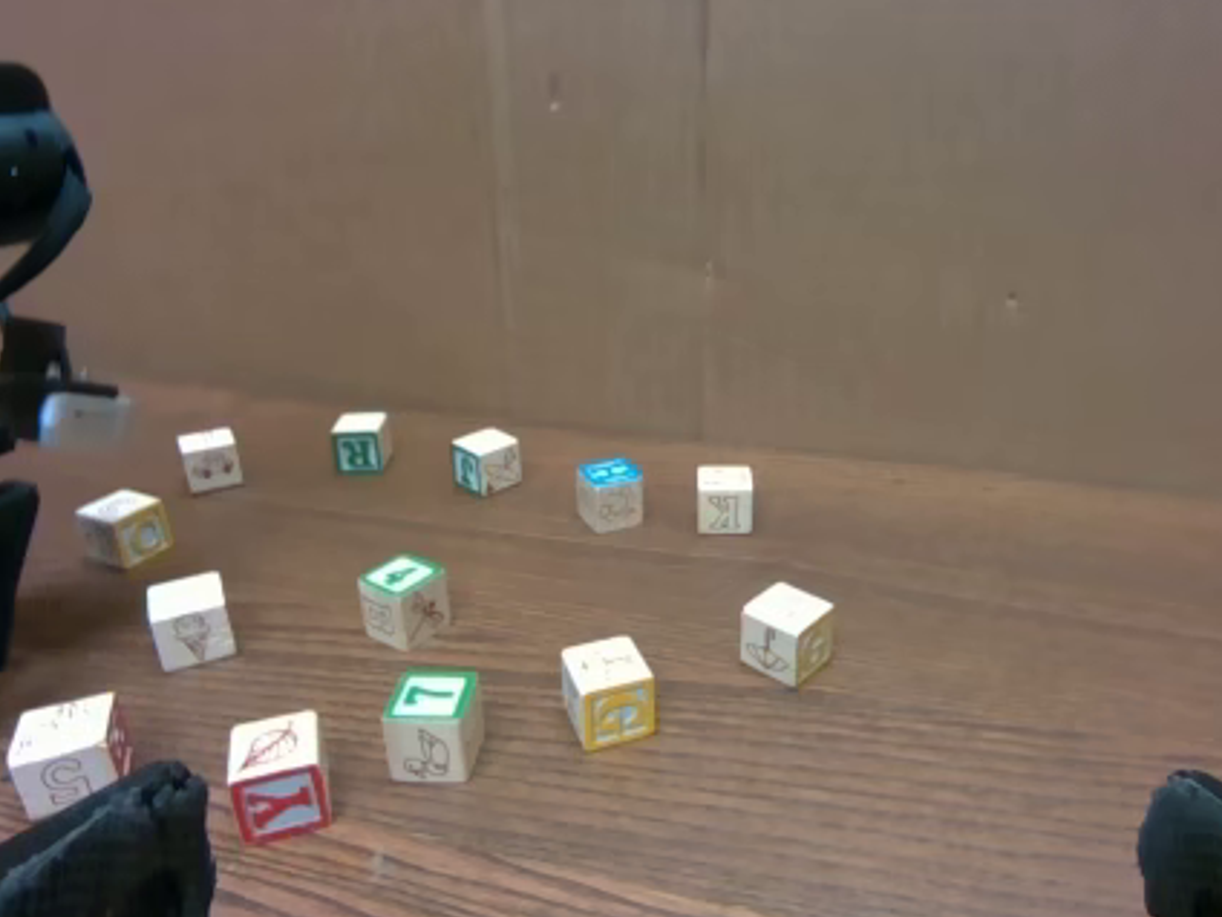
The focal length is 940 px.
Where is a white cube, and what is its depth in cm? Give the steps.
Location: (785, 630)
Endpoints: (786, 586), (786, 684)
Size in pixels = 684 - 586 = 98 px
True size: about 4.2 cm
Distance from the camera = focal length * true size / size in pixels = 940 * 4.2 / 98 = 40.3 cm
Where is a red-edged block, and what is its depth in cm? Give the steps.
Location: (281, 808)
Endpoints: (267, 718), (288, 835)
Size in pixels = sqrt((288 - 267)^2 + (835 - 718)^2) = 119 px
True size: about 4.1 cm
Distance from the camera = focal length * true size / size in pixels = 940 * 4.1 / 119 = 32.4 cm
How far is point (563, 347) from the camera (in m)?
0.655
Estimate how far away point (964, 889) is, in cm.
30.8
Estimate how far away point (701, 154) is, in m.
0.572
